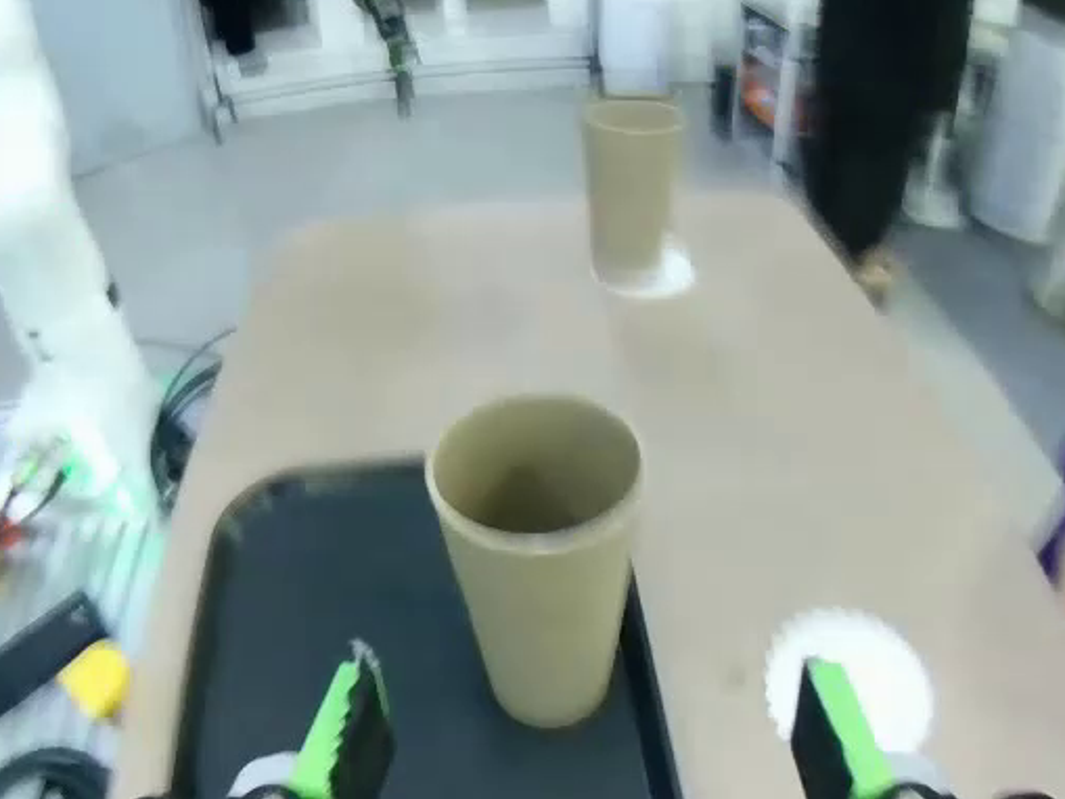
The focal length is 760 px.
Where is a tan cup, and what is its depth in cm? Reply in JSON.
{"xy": [534, 480], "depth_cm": 34.0}
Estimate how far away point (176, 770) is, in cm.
33.9
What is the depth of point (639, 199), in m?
0.604
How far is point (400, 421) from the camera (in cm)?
54.5
